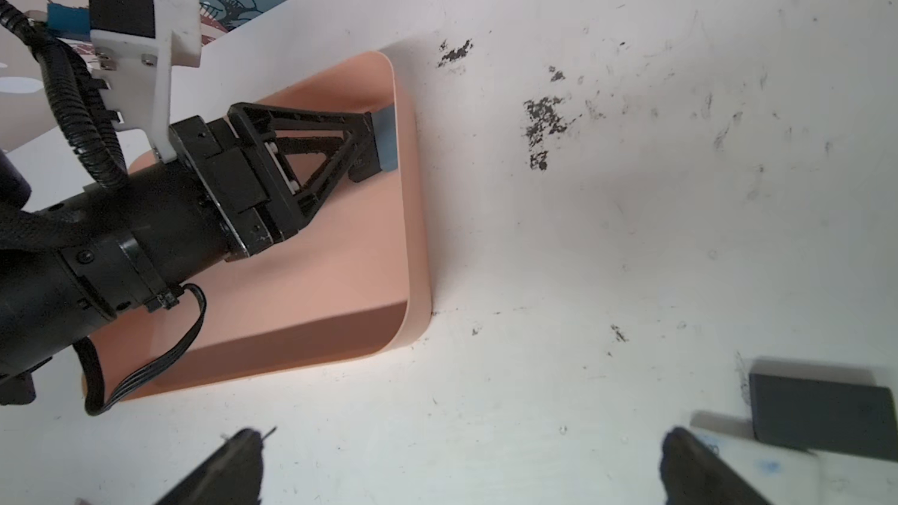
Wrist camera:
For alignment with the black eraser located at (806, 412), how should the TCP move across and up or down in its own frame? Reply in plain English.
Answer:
You'd move 0.138 m right and 0.049 m down.
